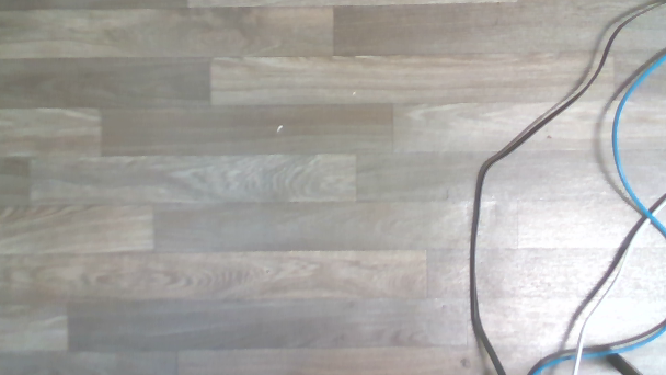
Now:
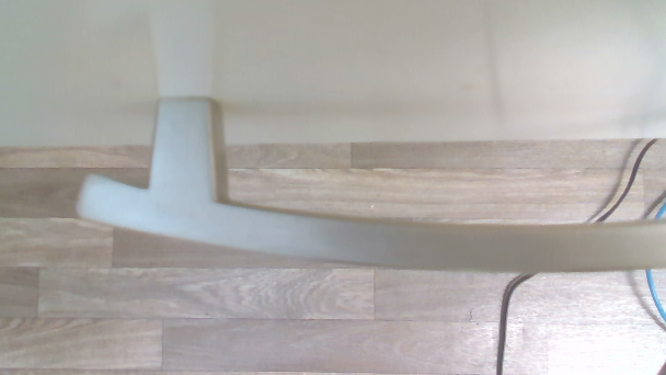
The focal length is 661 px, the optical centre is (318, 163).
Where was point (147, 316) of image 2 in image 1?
[138, 202]
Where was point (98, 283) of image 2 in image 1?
[88, 171]
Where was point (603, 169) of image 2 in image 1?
[575, 52]
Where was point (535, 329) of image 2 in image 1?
[506, 206]
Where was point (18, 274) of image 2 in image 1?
[8, 164]
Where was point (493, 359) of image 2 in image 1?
[467, 234]
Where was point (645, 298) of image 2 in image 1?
[611, 175]
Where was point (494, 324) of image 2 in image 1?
[469, 201]
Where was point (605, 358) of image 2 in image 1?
[572, 230]
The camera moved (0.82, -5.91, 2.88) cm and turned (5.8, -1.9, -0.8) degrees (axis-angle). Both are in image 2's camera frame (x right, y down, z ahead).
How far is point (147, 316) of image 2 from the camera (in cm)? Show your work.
Same point in image 1: (138, 202)
Lens distortion: small
Corrected for the turn = (138, 202) rotated by (-5.8, 1.9, 0.8) degrees = (159, 267)
Disparity in y = 267 − 316 = -49 px
Pixels from centre = 267 − 163 = 104 px
Depth = (focal length × move down − pixels from centre × move ahead) ÷ disparity = (661 × (-5.91) − 104 × 2.88) ÷ (-49) = (-3906.51 − 299.52) ÷ (-49) = -4206.03 ÷ (-49) = 85.8 cm
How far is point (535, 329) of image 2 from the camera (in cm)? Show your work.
Same point in image 1: (506, 206)
Lens distortion: small
Corrected for the turn = (506, 206) rotated by (-5.8, 1.9, 0.8) degrees = (531, 278)
Disparity in y = 278 − 329 = -51 px
Pixels from centre = 278 − 163 = 115 px
Depth = (focal length × move down − pixels from centre × move ahead) ÷ disparity = (661 × (-5.91) − 115 × 2.88) ÷ (-51) = (-3906.51 − 331.2) ÷ (-51) = -4237.71 ÷ (-51) = 83.1 cm
